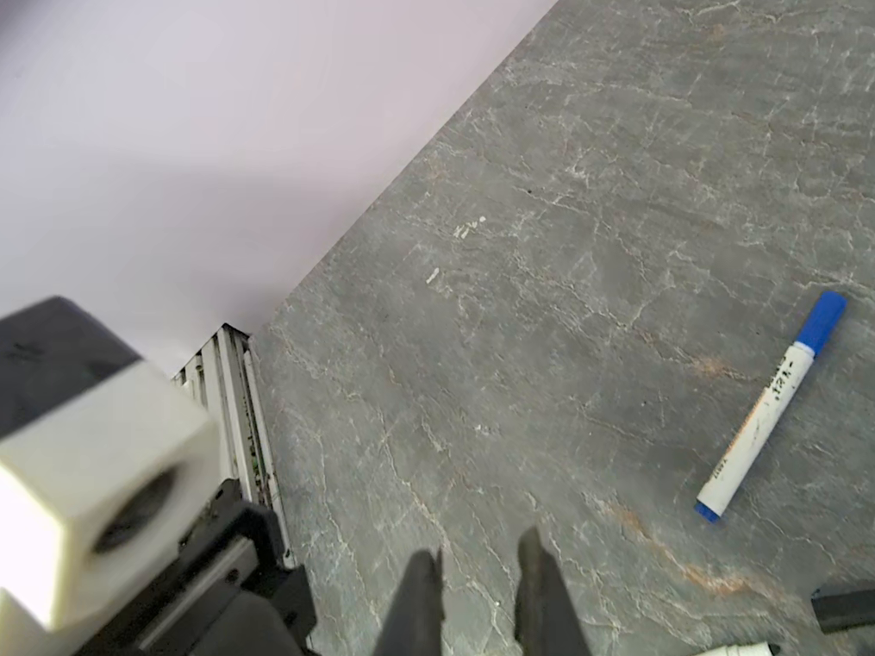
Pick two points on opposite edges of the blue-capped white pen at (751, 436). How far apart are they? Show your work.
Actual size ≈ 14.0 cm
Endpoints: (703, 516), (839, 294)
Apparent size = √((839 - 703)² + (516 - 294)²) = 260 px
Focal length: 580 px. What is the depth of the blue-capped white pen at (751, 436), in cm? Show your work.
Depth = focal length · actual size / apparent size = 580 · 14.0 / 260 = 31.2 cm
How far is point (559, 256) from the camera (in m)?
0.474
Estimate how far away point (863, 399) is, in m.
0.307
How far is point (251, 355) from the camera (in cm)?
67.0
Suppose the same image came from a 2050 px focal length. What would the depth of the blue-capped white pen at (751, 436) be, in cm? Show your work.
Depth = focal length · actual size / apparent size = 2050 · 14.0 / 260 = 110.4 cm
